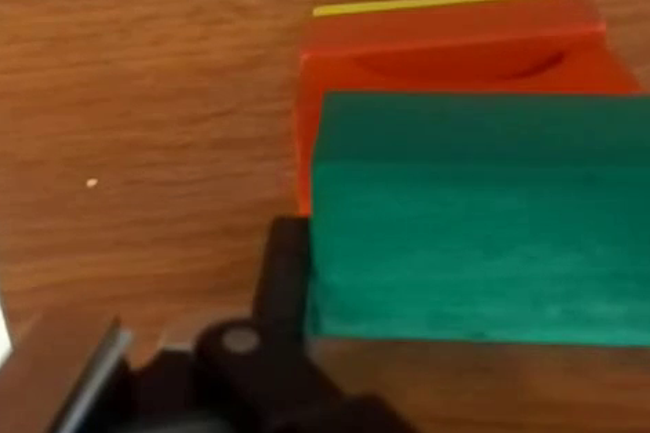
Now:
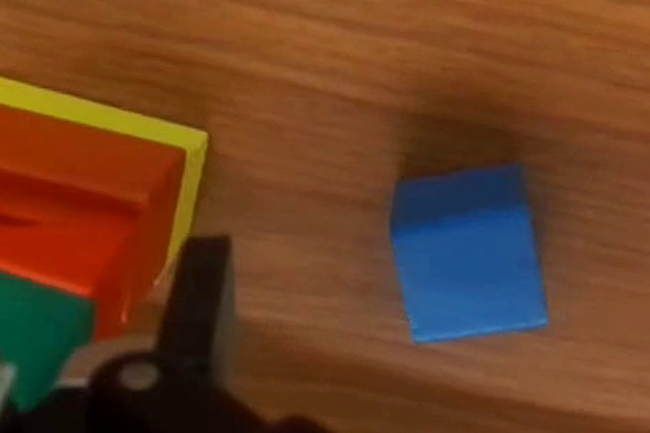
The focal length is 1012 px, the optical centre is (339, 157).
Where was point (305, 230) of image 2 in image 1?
out of view
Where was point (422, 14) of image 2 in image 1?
out of view
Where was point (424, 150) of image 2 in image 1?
out of view
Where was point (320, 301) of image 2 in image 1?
out of view
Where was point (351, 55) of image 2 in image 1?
out of view
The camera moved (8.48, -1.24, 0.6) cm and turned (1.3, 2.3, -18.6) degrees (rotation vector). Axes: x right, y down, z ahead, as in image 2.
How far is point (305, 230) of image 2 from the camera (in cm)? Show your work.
Same point in image 1: out of view, so can't triangulate
Estimated depth ≈ 25.4 cm
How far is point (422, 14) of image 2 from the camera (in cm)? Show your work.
Same point in image 1: out of view, so can't triangulate
Estimated depth ≈ 23.4 cm
